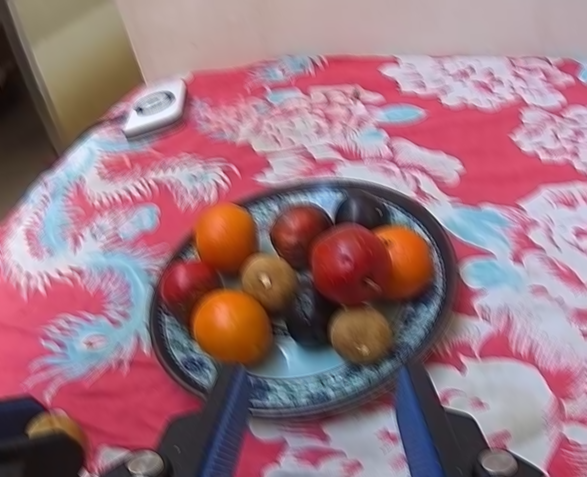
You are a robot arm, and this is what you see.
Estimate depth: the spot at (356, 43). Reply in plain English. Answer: From the lens, the spot at (356, 43) is about 44.8 cm away.
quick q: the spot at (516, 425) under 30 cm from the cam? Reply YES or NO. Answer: YES
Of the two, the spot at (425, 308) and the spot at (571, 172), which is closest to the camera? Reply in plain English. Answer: Of the two, the spot at (425, 308) and the spot at (571, 172), the one nearest the camera is the spot at (425, 308).
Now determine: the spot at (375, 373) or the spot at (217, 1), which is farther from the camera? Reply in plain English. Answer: Of the two, the spot at (375, 373) and the spot at (217, 1), the farther is the spot at (217, 1).
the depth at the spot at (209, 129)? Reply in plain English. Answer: The camera is separated from the spot at (209, 129) by 40.5 cm.
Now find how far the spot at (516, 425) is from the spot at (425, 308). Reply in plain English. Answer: The actual distance between the spot at (425, 308) and the spot at (516, 425) is close to 6.6 cm.
